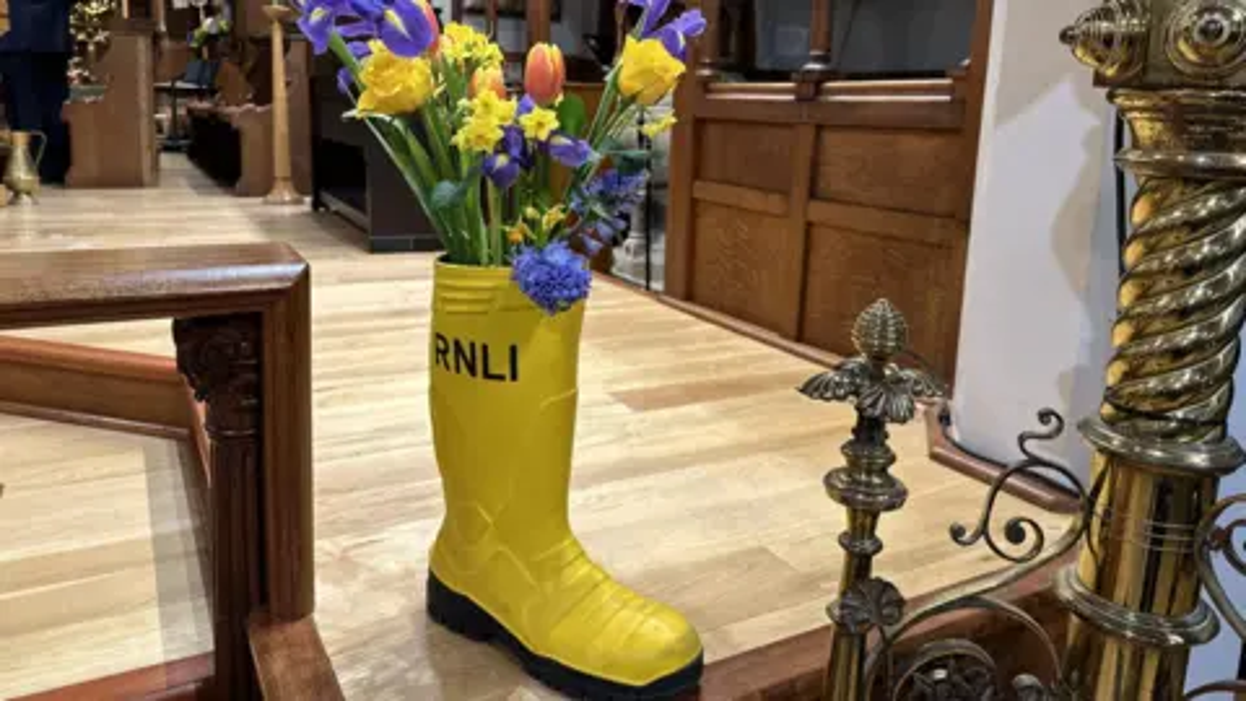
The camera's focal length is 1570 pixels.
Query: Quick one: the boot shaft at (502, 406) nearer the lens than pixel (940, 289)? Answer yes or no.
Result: yes
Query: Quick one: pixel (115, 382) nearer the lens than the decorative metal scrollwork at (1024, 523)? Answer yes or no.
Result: no
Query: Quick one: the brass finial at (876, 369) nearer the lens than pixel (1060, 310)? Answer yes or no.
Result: yes
